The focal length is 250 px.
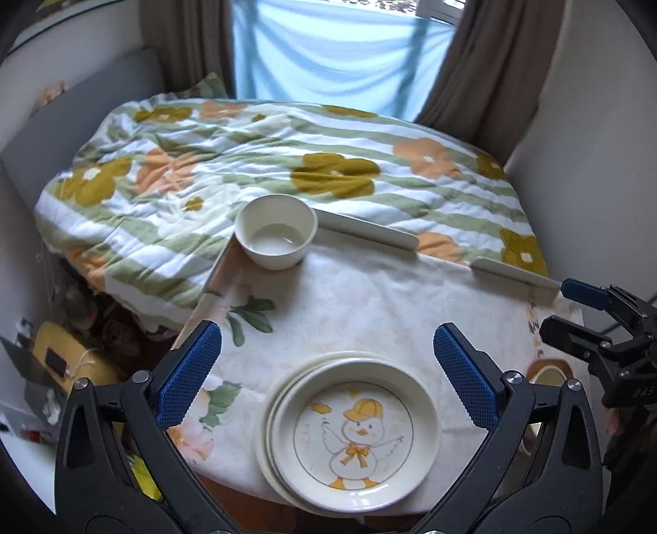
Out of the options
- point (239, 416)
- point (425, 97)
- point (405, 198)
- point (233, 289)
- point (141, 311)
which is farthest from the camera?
point (425, 97)

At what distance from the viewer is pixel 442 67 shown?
867 mm

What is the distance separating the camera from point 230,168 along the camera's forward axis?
74.3 cm

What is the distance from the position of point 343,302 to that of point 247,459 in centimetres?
23.1

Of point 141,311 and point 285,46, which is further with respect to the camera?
point 285,46

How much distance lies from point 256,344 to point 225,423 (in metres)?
0.10

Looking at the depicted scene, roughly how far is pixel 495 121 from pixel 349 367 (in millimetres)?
1389

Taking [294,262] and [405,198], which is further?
[405,198]

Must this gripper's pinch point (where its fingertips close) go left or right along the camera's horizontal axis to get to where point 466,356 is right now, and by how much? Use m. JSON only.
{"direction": "right", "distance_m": 0.051}

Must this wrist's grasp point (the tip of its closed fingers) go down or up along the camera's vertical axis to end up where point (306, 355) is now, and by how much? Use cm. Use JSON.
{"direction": "down", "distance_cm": 8.7}

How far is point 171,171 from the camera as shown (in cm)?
71.4

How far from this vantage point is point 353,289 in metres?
0.34

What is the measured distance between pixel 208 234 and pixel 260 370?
0.42 m

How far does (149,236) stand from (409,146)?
967mm

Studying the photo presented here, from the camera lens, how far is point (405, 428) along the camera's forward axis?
21.5cm

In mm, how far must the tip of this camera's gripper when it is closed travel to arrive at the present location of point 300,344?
176

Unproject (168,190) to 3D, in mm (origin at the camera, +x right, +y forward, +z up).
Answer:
(-506, 665, 192)

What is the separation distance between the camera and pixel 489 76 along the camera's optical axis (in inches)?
32.05

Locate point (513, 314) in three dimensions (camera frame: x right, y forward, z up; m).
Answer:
(0.317, 0.340, -0.108)

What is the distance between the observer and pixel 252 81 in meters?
1.21

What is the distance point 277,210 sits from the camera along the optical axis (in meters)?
0.37

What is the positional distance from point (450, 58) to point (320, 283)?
1201mm

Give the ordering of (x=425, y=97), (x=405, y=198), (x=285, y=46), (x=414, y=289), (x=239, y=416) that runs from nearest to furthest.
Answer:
(x=239, y=416), (x=414, y=289), (x=405, y=198), (x=285, y=46), (x=425, y=97)

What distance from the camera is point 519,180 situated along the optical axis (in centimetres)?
98.3

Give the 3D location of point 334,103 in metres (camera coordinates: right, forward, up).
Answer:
(0.034, 1.271, 0.843)

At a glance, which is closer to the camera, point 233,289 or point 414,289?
point 233,289

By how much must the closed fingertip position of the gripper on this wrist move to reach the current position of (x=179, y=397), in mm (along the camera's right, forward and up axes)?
(-50, -67, -15)
